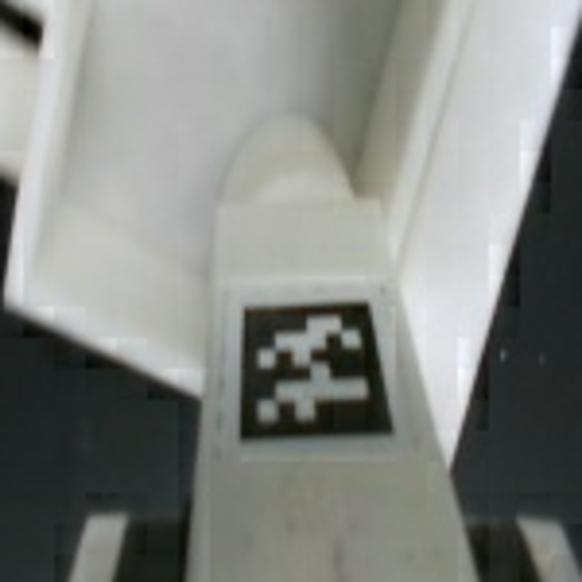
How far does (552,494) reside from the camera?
6.98 inches

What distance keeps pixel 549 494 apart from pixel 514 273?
4.2cm

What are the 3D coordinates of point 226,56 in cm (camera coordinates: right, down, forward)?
(-1.4, -2.9, 13.5)

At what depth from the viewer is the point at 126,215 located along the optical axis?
140mm

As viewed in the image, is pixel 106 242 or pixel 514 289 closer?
pixel 106 242

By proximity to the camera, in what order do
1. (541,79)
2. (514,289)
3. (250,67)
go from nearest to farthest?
(541,79), (250,67), (514,289)

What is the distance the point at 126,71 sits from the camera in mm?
133

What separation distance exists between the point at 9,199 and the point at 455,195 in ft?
0.322

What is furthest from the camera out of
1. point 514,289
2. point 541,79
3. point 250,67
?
point 514,289

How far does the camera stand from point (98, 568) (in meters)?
0.075

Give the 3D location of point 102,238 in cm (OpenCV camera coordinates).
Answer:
(-4.2, -0.7, 13.7)

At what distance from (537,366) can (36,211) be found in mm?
127

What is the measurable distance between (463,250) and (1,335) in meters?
0.106

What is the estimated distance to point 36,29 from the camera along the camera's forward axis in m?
0.129

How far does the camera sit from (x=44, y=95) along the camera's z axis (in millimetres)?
108

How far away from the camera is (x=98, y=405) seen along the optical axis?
15.3 cm

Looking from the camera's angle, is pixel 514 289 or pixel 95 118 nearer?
pixel 95 118

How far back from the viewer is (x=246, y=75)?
0.448 ft

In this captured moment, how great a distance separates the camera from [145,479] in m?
0.159

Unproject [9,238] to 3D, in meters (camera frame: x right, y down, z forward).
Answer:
(-0.065, -0.007, 0.141)

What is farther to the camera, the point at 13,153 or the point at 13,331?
the point at 13,331

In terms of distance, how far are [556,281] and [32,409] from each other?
5.29 inches
